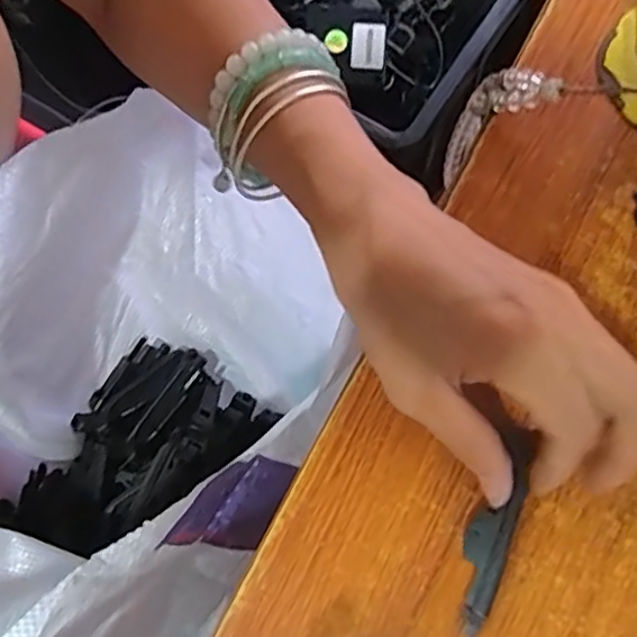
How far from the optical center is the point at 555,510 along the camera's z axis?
24.0 centimetres

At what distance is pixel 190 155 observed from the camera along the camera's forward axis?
38.6 centimetres

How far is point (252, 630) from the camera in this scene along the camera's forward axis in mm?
229

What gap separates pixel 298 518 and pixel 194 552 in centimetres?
9.4

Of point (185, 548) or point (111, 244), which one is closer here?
point (185, 548)

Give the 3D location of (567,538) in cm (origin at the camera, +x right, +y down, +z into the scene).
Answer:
(9.7, 8.6, 23.7)

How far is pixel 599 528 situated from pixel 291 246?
0.249 metres

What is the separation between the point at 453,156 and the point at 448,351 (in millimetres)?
134

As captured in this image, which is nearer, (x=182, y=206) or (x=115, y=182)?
(x=115, y=182)

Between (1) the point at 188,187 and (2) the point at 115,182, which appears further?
(1) the point at 188,187

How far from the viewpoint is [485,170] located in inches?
11.31

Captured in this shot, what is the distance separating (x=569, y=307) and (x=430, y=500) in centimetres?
9.4

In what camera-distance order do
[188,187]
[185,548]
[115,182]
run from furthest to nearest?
1. [188,187]
2. [115,182]
3. [185,548]

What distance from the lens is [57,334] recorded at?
0.372 metres

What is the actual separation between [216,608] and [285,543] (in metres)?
0.123

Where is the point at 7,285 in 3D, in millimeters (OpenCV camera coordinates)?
(-136, -13, 296)

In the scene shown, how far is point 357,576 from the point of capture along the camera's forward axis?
0.235 meters

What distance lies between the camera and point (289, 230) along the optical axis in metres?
0.407

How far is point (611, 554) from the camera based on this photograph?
0.234 metres

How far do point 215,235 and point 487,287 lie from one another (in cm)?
24.7

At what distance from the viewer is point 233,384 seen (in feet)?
1.411

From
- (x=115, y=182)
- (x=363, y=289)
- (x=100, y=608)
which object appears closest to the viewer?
(x=363, y=289)

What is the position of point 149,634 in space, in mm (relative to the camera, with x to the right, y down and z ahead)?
(-82, 154, 303)
